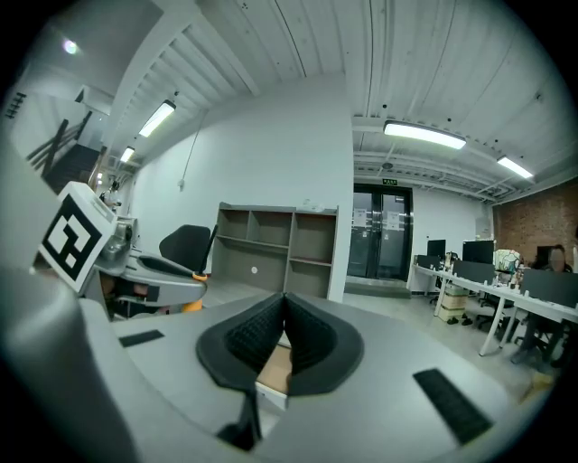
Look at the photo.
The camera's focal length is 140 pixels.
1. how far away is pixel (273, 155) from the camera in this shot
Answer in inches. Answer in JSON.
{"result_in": 41}
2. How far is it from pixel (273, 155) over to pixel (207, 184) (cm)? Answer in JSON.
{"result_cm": 78}
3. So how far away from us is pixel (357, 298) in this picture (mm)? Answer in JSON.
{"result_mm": 2471}
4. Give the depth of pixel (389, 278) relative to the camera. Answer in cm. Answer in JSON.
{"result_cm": 283}
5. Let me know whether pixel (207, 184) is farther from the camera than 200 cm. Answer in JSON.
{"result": false}
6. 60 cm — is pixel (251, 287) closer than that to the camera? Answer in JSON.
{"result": false}
